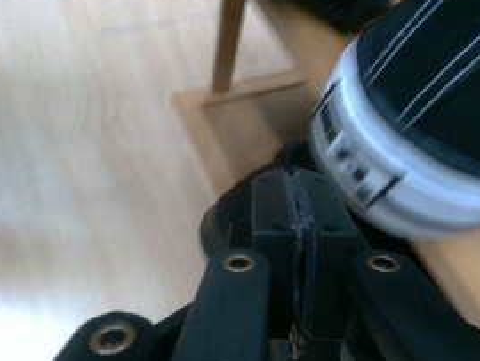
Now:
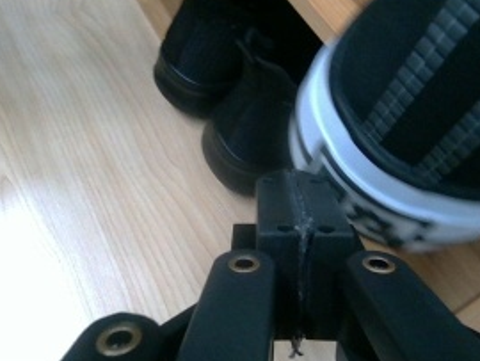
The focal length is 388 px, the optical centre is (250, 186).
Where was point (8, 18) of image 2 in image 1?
[26, 132]
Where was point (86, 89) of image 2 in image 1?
[114, 240]
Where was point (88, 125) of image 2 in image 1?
[113, 294]
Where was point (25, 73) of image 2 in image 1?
[41, 213]
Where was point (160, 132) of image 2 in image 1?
hidden
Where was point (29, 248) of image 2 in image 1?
out of view
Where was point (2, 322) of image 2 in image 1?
out of view
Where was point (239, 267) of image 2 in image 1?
on the gripper
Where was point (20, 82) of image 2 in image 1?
[33, 226]
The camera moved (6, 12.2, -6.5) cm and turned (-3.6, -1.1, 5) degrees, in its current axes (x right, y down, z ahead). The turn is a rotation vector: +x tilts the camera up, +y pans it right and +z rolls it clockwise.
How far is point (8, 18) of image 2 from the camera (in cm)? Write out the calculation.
In image 1: (26, 132)
Lens distortion: small
Corrected for the turn = (26, 132) rotated by (3.6, 1.1, -5) degrees = (29, 127)
Shift in y = 127 - 18 = 109 px
Pixels from centre = 127 - 186 = -59 px
Depth = (focal length * move down - pixels from centre * move ahead) / shift = (388 * 12.2 - (-59) * (-6.5)) / 109 = (4733.6 - 383.5) / 109 = 4350.1 / 109 = 39.9 cm
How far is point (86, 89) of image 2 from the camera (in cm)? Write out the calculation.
In image 1: (114, 240)
Lens distortion: small
Corrected for the turn = (114, 240) rotated by (3.6, 1.1, -5) degrees = (127, 226)
Shift in y = 226 - 89 = 137 px
Pixels from centre = 226 - 186 = 40 px
Depth = (focal length * move down - pixels from centre * move ahead) / shift = (388 * 12.2 - 40 * (-6.5)) / 137 = (4733.6 - (-260)) / 137 = 4993.6 / 137 = 36.4 cm
